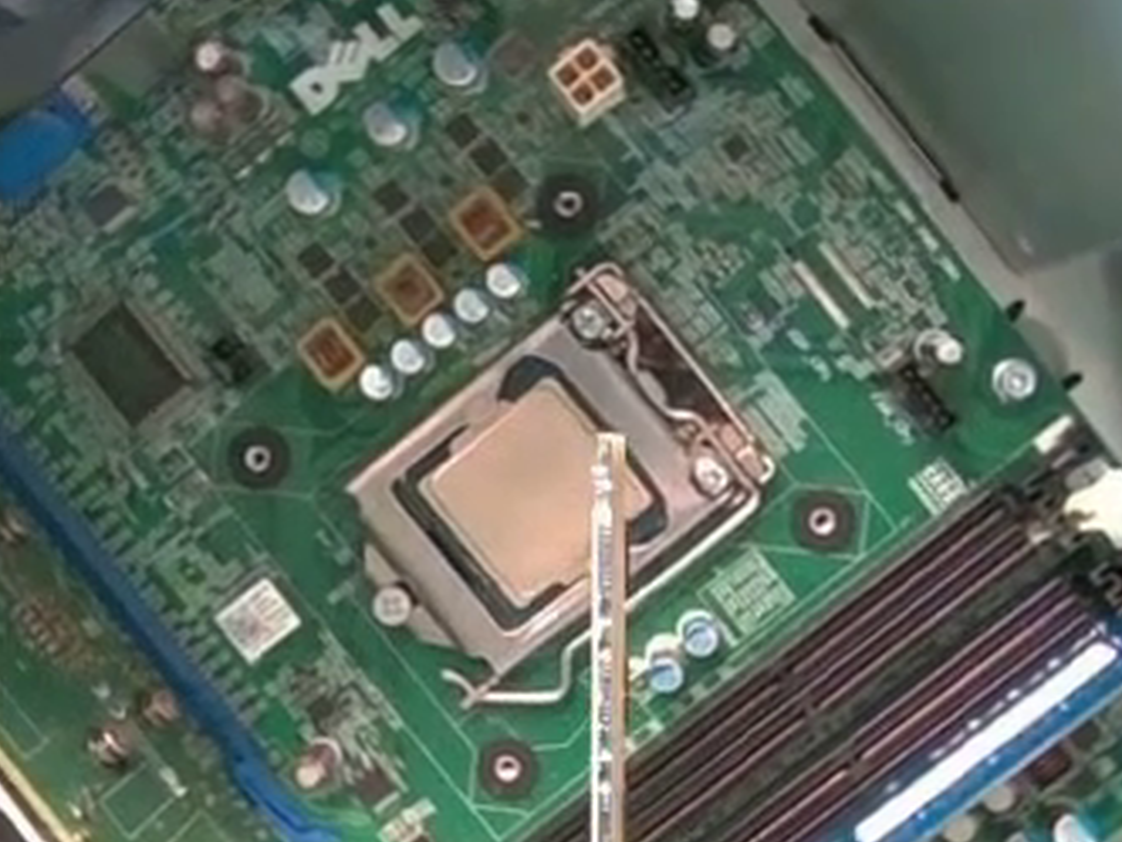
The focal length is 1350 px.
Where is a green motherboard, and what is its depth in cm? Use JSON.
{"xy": [187, 444], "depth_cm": 25.6}
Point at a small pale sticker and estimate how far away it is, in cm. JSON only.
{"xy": [255, 617], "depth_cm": 25.7}
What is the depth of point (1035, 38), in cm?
18.2
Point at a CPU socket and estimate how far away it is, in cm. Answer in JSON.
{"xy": [474, 512], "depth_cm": 24.8}
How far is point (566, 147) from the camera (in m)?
0.249
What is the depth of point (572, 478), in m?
0.247
